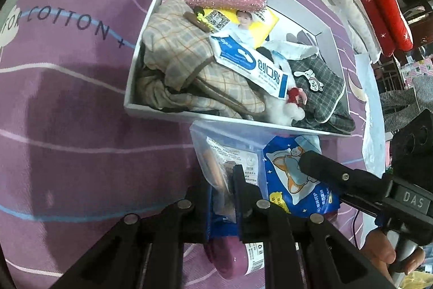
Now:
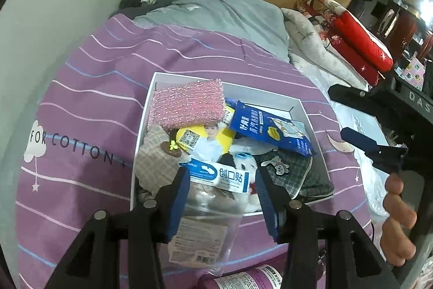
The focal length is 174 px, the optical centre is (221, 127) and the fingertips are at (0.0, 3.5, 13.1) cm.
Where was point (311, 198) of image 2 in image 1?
[336, 130]
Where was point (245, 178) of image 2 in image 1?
[282, 81]
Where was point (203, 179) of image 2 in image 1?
[240, 66]
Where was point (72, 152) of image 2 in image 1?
[51, 25]
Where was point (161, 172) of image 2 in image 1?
[183, 44]
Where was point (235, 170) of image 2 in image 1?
[273, 68]
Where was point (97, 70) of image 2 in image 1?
out of view
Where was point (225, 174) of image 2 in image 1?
[263, 68]
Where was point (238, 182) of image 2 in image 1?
[276, 83]
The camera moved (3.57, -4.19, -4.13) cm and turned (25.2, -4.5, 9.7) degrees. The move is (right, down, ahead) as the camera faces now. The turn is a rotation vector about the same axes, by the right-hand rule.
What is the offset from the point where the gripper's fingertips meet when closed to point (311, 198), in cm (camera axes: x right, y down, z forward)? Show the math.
Same point in image 1: (336, 130)
Lens distortion: large, but it has little effect on this depth
Without the rotation = (336, 130) rotated by (-25.2, 4.5, -9.7) degrees = (374, 190)
Parallax in x = 374 − 311 = 63 px
Pixels from centre = 374 − 221 = 153 px
Depth = (focal length × move right − pixels from centre × move ahead) ÷ parallax = (174 × 3.57 − 153 × (-4.13)) ÷ 63 = (621.18 − (-631.89)) ÷ 63 = 1253.07 ÷ 63 = 19.9 cm
Right of the camera ≈ 12.2 cm
Down from the camera ≈ 9.6 cm
From the fingertips = (right, down, depth) − fingertips = (12.2, 9.6, 19.9) − (0.0, 3.5, 13.1) = (12.2, 6.1, 6.8) cm
Would the fingertips close on that exact spot? no
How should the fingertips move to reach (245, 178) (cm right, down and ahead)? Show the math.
Same point in image 1: (282, 81)
Lens distortion: small
Without the rotation = (282, 81) rotated by (-25.2, 4.5, -9.7) degrees = (294, 148)
Parallax in x = 294 − 245 = 49 px
Pixels from centre = 294 − 221 = 73 px
Depth = (focal length × move right − pixels from centre × move ahead) ÷ parallax = (174 × 3.57 − 73 × (-4.13)) ÷ 49 = (621.18 − (-301.49)) ÷ 49 = 922.67 ÷ 49 = 18.8 cm
Right of the camera ≈ 2.7 cm
Down from the camera ≈ 5.7 cm
From the fingertips = (right, down, depth) − fingertips = (2.7, 5.7, 18.8) − (0.0, 3.5, 13.1) = (2.7, 2.2, 5.7) cm
Would the fingertips close on that exact spot? no
